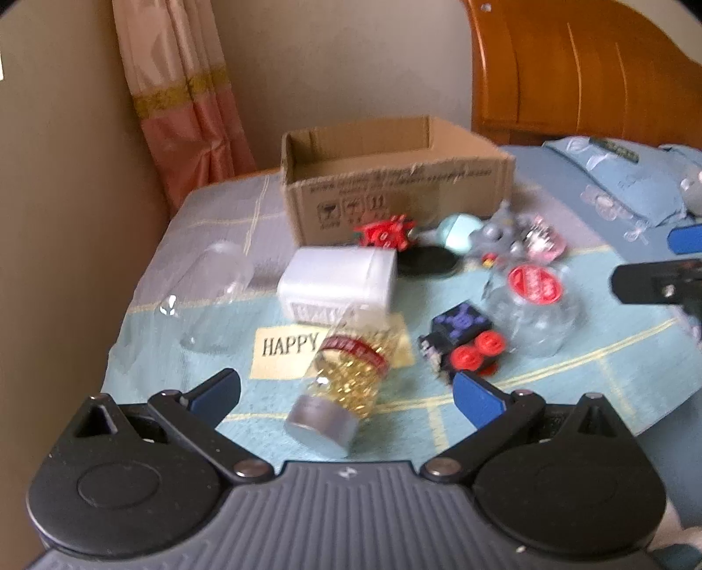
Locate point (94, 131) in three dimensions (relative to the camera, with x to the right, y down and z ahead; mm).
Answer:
(-495, -318, 435)

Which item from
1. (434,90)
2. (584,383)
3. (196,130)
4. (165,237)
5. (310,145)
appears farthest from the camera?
(434,90)

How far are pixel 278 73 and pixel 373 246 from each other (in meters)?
0.844

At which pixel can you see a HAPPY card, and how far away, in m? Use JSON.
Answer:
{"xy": [287, 350], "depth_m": 0.247}

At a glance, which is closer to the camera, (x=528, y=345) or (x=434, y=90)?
(x=528, y=345)

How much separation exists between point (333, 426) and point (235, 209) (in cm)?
36.0

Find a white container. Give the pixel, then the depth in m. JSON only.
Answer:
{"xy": [340, 283], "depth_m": 0.235}

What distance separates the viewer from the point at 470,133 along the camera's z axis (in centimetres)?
37.9

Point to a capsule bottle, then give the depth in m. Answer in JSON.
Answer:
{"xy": [346, 386], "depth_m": 0.176}

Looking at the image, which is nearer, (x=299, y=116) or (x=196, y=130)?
(x=196, y=130)

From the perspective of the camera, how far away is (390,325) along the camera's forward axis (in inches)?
10.01

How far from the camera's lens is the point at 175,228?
1.361 ft

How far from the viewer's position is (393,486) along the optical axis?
53 mm

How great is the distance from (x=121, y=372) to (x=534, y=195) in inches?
21.16

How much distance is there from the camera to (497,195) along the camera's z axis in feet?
1.072

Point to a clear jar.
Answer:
[214, 297]

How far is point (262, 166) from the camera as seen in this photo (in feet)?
3.317

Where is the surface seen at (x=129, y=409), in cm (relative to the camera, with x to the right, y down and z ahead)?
(-6.6, 3.5, 7.9)

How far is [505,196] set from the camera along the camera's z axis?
0.330m

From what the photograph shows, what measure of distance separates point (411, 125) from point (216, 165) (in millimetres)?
454

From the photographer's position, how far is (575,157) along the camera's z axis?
2.251 feet
